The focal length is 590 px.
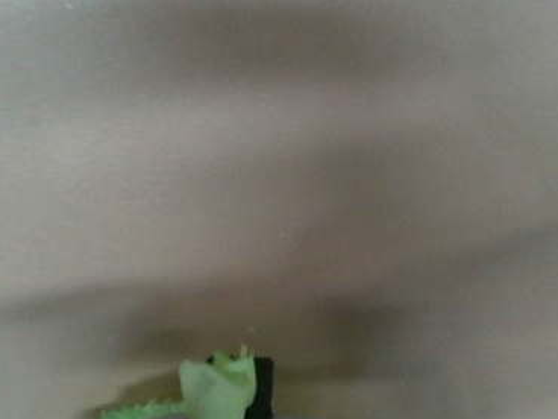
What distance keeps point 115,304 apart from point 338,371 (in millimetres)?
75

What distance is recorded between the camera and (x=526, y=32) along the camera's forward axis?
152 millimetres

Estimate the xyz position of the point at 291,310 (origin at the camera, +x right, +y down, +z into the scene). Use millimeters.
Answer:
(4, 31, 184)

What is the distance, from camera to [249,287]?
181 mm

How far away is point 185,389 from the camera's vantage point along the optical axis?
0.471 feet

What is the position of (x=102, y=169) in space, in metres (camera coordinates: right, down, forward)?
(-0.050, -0.011, 0.166)

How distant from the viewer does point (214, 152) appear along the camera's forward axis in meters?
0.164

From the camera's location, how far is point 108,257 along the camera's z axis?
0.177m

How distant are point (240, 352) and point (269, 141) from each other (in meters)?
0.070

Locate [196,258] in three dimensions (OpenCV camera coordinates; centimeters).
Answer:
(-2.5, 1.5, 17.7)

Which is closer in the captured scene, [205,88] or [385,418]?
[205,88]

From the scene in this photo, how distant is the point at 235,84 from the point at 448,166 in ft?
0.210

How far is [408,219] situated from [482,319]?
0.143 ft

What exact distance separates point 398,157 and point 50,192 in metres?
0.100

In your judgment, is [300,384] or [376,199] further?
[300,384]

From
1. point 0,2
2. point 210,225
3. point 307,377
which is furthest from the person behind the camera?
point 307,377

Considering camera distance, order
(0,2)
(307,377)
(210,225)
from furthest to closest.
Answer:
(307,377) → (210,225) → (0,2)

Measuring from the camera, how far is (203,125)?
16.1cm

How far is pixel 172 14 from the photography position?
15.0cm

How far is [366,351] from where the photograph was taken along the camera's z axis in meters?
0.191

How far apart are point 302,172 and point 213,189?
0.026 meters

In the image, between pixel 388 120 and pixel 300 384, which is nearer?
pixel 388 120

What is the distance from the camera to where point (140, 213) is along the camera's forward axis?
6.73 inches
